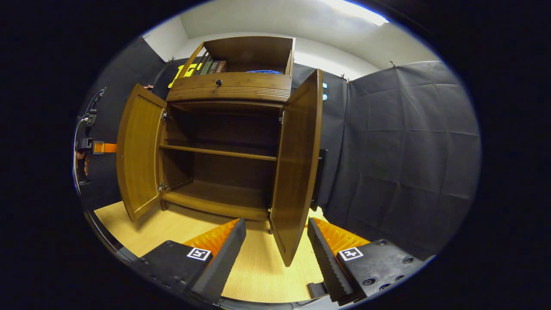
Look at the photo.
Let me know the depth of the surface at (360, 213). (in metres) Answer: 0.796 metres.
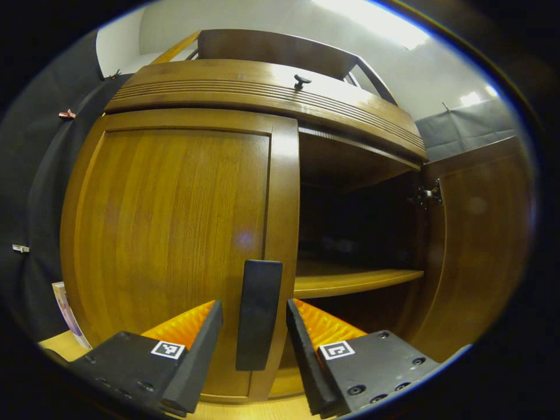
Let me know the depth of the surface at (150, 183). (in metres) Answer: 0.155 metres.
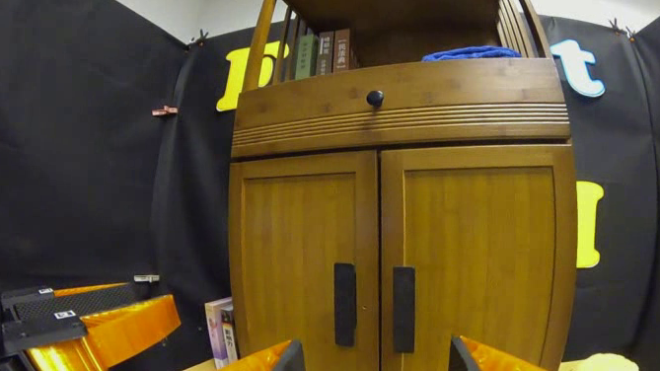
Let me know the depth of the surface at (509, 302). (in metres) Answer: 0.340 metres.
